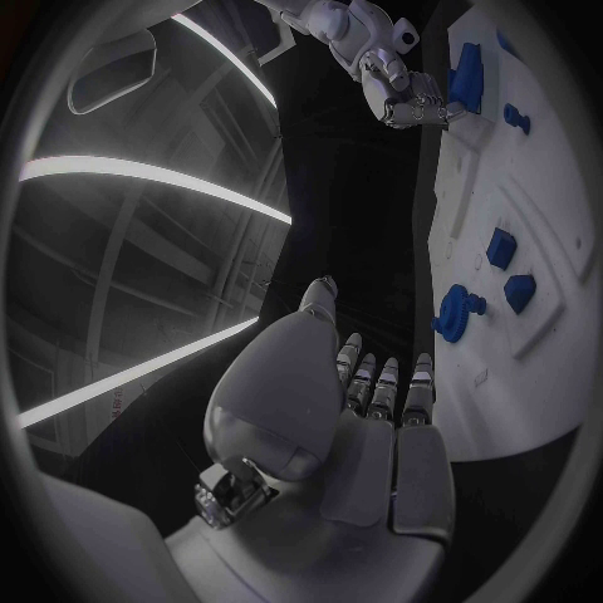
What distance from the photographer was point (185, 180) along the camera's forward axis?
1145 mm

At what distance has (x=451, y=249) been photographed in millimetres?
183

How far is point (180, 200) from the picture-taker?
1.676 metres

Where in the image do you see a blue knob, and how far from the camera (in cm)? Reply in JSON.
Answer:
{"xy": [459, 309], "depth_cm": 13.3}

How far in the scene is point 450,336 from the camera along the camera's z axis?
0.145 meters

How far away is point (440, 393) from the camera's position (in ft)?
0.500
